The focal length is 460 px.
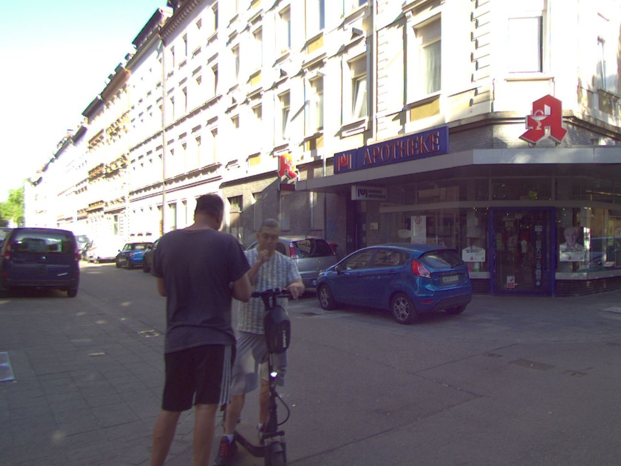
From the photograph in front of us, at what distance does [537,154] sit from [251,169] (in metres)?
14.7

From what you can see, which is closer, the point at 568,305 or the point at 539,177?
the point at 568,305

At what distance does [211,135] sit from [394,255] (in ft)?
64.5

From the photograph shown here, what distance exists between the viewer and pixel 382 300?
9070 mm

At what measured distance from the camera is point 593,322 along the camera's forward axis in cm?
787

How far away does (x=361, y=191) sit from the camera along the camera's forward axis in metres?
13.3

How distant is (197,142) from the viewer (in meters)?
28.5

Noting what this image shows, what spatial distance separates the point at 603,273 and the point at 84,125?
58.8 metres

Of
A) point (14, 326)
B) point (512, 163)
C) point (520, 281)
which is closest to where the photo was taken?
point (14, 326)

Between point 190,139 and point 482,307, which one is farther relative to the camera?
point 190,139

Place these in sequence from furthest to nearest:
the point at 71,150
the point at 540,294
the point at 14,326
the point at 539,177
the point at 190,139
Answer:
the point at 71,150
the point at 190,139
the point at 539,177
the point at 540,294
the point at 14,326

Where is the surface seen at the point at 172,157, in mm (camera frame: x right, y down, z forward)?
(-9242, -4904, 32487)

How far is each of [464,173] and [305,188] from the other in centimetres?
549

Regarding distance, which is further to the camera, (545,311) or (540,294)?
(540,294)

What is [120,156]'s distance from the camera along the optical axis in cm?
4300

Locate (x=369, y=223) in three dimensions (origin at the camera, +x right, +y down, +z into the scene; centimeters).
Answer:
(195, -29, 1499)

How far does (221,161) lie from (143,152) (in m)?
15.2

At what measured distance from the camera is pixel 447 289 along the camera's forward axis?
27.3ft

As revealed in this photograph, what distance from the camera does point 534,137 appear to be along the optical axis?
943cm

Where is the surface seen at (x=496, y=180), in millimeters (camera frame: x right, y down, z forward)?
(5253, -1442, 12625)

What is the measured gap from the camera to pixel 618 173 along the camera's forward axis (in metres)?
11.3

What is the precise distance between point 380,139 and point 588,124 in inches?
206

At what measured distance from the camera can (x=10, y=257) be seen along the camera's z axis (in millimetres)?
12447
